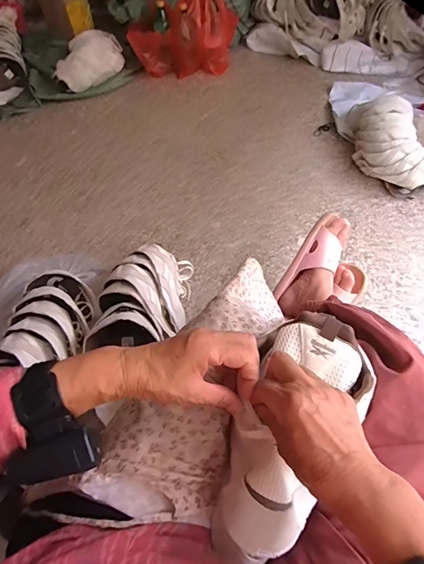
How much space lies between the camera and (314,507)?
0.371 meters

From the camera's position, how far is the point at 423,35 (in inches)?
58.39

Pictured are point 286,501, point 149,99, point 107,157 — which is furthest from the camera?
point 149,99

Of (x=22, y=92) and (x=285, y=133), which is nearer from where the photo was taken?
(x=285, y=133)

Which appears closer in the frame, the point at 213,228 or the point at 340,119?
the point at 213,228

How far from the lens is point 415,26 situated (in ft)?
4.825

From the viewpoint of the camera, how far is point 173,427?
394mm

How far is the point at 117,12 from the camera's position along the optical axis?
57.61 inches

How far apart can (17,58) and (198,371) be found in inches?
65.04

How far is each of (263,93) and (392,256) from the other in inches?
34.12

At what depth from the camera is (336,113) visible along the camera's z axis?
1339 millimetres

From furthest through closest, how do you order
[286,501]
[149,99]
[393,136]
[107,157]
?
[149,99] → [107,157] → [393,136] → [286,501]

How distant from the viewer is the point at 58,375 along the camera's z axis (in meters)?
0.327

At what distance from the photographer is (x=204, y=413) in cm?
40.3

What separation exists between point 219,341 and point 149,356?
0.215 ft

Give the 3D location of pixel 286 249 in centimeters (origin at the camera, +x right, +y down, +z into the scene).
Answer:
(20.7, -9.2, 104.9)

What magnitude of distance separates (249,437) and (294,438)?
87mm

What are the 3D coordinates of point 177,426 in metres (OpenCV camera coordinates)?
(-0.035, 0.149, 0.393)

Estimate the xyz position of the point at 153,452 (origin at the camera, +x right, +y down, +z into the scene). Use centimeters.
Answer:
(-5.8, 16.9, 38.0)

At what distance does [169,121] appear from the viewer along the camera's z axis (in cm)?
138.7

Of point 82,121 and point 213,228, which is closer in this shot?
point 213,228

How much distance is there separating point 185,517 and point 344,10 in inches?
73.79

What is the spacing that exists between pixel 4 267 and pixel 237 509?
96.4cm
